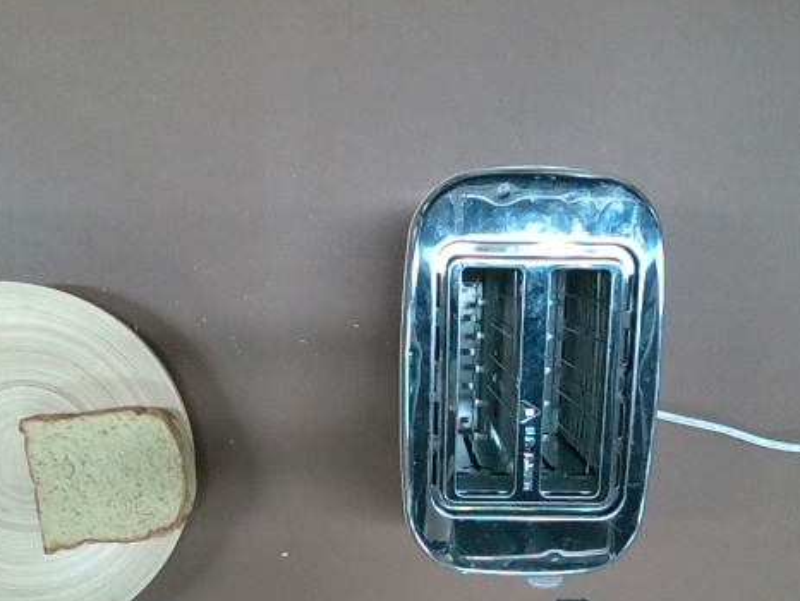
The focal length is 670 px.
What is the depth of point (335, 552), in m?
0.605
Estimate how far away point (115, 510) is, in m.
0.549
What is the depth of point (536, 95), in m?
0.543
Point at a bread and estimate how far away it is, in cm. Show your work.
Location: (112, 471)
Edges: (102, 410), (119, 541)
Size in pixels = sqrt((119 - 102)**2 + (541 - 410)**2) = 132 px
Physical size ~ 11.1 cm
Distance = focal length * physical size / size in pixels = 670 * 11.1 / 132 = 56.3 cm
